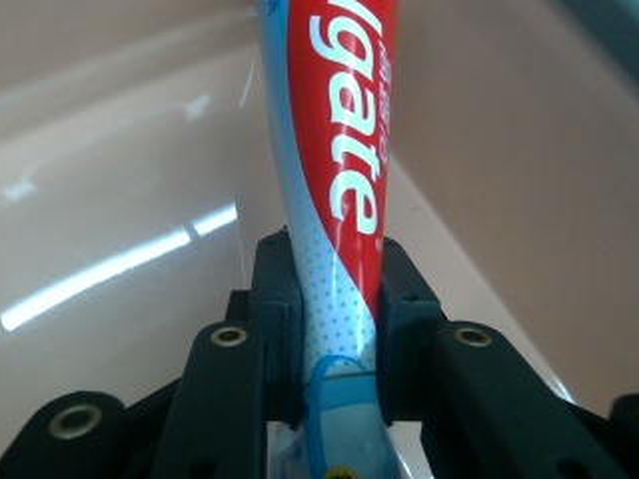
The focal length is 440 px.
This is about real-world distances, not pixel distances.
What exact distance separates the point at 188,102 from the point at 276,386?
12.1cm

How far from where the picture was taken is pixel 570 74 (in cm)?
10.5

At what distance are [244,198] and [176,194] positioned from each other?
24 millimetres

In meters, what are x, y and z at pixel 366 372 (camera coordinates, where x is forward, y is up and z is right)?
(0.079, -0.024, 0.008)

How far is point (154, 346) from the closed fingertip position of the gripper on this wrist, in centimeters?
6.3

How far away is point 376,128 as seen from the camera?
0.083m

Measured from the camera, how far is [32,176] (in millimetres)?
141

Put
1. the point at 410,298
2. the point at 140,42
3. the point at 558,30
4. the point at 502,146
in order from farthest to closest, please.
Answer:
the point at 140,42 > the point at 502,146 > the point at 558,30 > the point at 410,298

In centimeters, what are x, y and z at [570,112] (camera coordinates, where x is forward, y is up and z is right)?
(11.0, 3.1, 6.1)

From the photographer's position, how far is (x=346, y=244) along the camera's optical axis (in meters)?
0.081

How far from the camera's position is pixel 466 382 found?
6.2cm

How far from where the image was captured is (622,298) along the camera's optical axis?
12.3 cm

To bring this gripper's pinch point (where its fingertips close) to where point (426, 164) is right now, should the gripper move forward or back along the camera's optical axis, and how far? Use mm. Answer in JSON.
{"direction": "forward", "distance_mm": 44}

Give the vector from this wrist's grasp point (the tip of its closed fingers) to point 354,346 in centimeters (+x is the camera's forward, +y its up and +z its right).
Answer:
(-3.4, -1.2, 0.6)

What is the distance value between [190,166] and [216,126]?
19mm

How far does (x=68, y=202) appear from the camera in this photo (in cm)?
14.1

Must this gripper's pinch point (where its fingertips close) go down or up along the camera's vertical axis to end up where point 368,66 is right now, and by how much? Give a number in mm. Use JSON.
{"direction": "up", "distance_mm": 39}

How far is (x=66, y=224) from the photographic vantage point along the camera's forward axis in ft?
0.457

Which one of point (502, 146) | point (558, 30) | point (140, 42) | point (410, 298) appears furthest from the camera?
point (140, 42)

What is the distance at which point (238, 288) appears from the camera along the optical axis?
0.144 meters

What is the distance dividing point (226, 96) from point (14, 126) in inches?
2.96

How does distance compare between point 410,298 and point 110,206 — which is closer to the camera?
point 410,298

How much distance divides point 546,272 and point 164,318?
12.1 centimetres

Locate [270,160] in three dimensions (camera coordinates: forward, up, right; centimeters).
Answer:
(16.1, 2.9, -1.8)

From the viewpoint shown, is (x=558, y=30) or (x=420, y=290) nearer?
(x=420, y=290)

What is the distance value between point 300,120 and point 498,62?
67 mm
